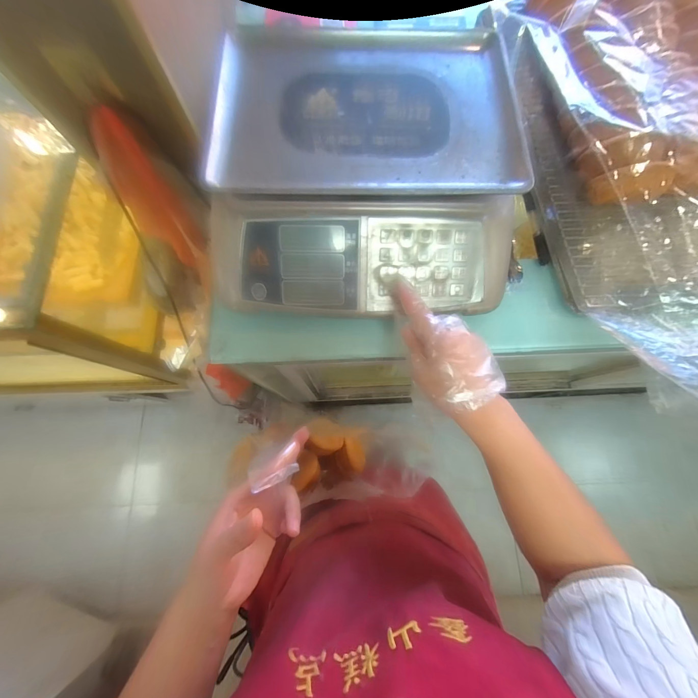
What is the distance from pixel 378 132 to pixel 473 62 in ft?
0.488

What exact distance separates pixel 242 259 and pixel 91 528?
4.430 ft

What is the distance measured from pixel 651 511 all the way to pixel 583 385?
0.781m

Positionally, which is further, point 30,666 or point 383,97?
point 30,666

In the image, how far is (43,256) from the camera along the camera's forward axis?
0.397 m

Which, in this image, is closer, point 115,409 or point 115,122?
point 115,122

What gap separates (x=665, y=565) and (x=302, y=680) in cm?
155.9

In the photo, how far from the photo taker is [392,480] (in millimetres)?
515

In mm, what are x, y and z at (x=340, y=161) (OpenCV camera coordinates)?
(-10, -200, 321)

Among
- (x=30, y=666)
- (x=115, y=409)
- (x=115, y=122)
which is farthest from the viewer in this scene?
(x=115, y=409)

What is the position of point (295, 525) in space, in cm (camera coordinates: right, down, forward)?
(-4.6, 15.1, 25.7)

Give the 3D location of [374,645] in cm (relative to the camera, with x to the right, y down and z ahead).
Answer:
(1.9, 22.9, 23.2)

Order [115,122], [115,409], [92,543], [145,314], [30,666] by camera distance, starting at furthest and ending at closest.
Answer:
[115,409] > [92,543] > [30,666] > [145,314] > [115,122]

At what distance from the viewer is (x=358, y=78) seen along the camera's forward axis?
13.65 inches

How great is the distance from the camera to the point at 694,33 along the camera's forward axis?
0.359 metres

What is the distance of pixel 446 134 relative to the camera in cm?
33.1

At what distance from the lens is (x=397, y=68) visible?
35.2 cm

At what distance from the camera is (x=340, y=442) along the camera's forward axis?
0.525 m

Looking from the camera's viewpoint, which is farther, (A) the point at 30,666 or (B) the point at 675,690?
(A) the point at 30,666

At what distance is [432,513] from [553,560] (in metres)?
0.257

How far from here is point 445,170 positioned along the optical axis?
1.039 ft

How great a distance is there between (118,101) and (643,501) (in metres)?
1.851

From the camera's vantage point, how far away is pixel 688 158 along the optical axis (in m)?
0.310
